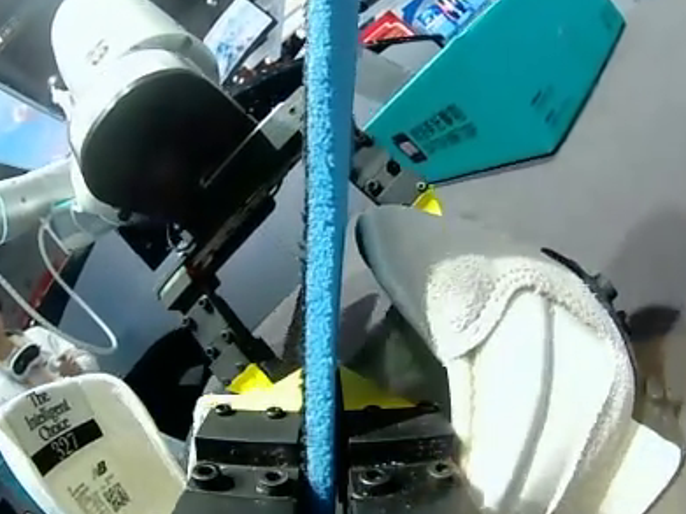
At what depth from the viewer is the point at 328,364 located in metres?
0.075

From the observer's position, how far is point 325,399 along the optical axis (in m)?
0.076

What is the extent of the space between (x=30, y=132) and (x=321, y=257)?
7.083 meters

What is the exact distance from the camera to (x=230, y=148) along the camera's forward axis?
163mm

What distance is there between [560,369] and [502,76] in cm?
29.5

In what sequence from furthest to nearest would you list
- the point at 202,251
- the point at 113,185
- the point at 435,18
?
1. the point at 435,18
2. the point at 202,251
3. the point at 113,185

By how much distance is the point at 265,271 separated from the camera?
8.563ft

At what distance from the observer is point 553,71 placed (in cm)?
29.5

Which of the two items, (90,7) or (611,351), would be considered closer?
(611,351)

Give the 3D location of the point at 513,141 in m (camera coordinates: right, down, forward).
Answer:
(0.174, -0.115, 0.337)

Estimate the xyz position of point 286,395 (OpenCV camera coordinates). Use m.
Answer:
(-0.015, 0.038, 0.095)

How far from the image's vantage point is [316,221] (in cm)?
7.1

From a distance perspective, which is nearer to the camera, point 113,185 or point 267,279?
point 113,185

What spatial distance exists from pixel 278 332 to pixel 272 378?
534mm

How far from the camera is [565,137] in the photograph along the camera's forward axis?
0.302 m

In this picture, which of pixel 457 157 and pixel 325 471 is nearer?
pixel 325 471

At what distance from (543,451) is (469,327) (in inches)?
1.50

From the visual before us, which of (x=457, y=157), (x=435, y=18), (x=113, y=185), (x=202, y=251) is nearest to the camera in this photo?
(x=113, y=185)

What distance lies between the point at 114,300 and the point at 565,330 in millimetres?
2793

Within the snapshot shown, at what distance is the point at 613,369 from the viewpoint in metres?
0.073

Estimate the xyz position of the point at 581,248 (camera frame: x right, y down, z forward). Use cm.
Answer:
(14.6, -0.3, 19.4)

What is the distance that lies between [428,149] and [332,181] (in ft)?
1.507

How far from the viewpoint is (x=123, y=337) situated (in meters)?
2.282
